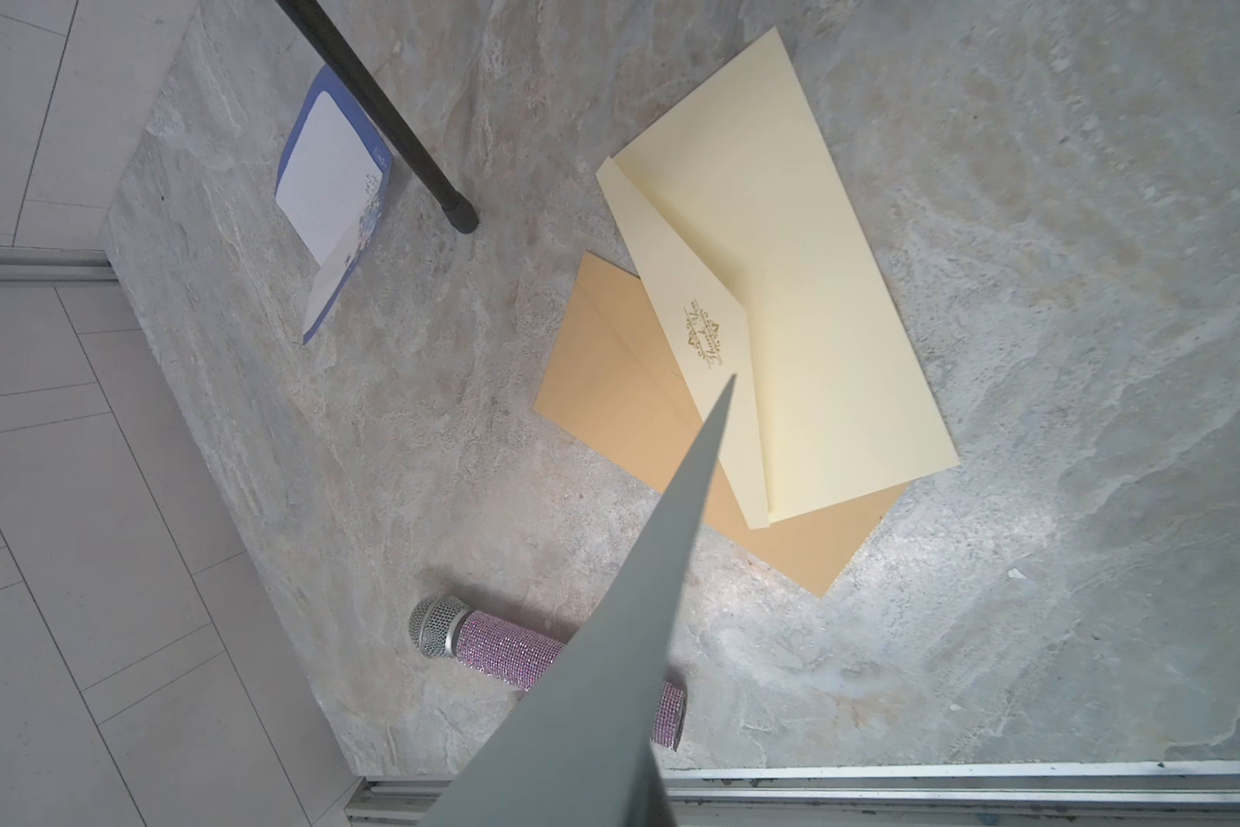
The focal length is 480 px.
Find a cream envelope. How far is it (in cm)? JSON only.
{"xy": [723, 189], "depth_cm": 26.2}
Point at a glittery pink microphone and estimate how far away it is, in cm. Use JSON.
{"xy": [508, 652], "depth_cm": 37.8}
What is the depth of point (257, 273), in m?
0.47
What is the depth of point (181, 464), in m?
0.63
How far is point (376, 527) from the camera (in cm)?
48.1
